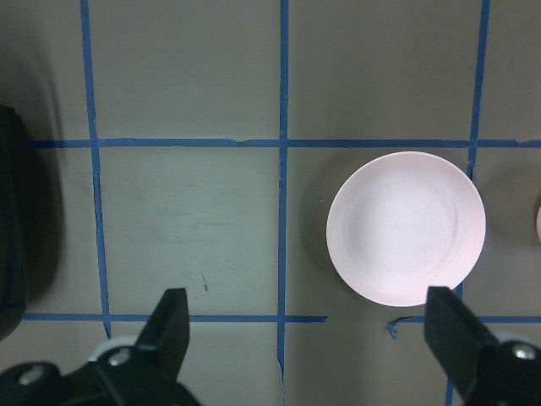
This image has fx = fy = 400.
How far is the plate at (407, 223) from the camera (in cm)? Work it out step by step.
True size ≈ 19.6 cm
Opposite edges: (333, 264), (478, 192)
Size in the image = √((478 − 333)² + (264 − 192)²) = 162 px
Distance = focal length × true size / size in the image = 400 × 19.6 / 162 = 48.4 cm
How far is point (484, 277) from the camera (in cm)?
52.6
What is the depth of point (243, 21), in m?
0.47
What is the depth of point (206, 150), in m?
0.50
